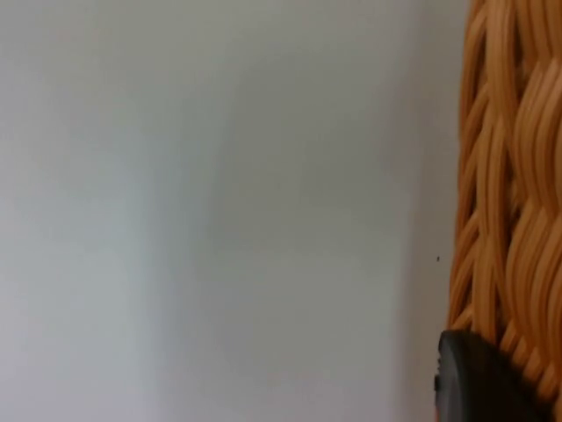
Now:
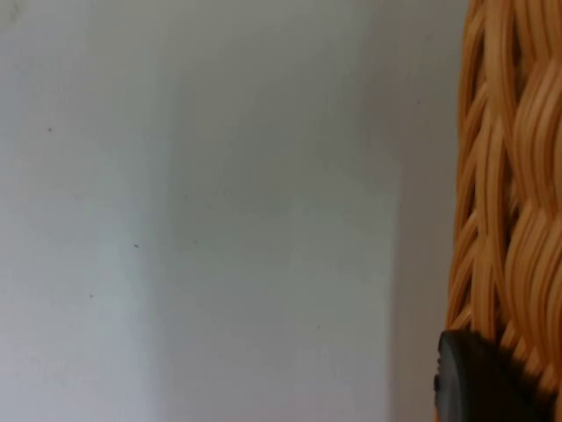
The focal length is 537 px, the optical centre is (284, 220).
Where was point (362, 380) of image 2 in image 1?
[413, 150]
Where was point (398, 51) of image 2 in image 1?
out of view
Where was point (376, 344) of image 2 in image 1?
[434, 113]
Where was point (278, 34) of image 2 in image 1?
out of view
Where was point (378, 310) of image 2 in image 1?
[443, 75]
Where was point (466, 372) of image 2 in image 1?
on the gripper
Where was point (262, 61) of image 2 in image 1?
out of view
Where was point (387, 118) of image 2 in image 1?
out of view
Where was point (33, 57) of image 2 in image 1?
out of view
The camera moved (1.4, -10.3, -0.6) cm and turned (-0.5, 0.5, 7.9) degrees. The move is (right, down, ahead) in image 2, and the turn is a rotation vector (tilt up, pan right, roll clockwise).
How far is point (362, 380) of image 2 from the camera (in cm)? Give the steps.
Same point in image 1: (413, 150)
Lens distortion: small
Corrected for the turn = (413, 150) rotated by (0.5, -0.5, -7.9) degrees = (397, 129)
Shift in y = 129 - 380 = -251 px
Pixels from centre = 129 - 220 = -91 px
Depth = (focal length * move down - pixels from centre * move ahead) / shift = (537 * (-10.3) - (-91) * (-0.6)) / (-251) = (-5531.1 - 54.6) / (-251) = -5585.7 / (-251) = 22.3 cm
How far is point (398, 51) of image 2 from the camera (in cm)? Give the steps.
Same point in image 1: out of view, so can't triangulate
Depth ≈ 19.5 cm
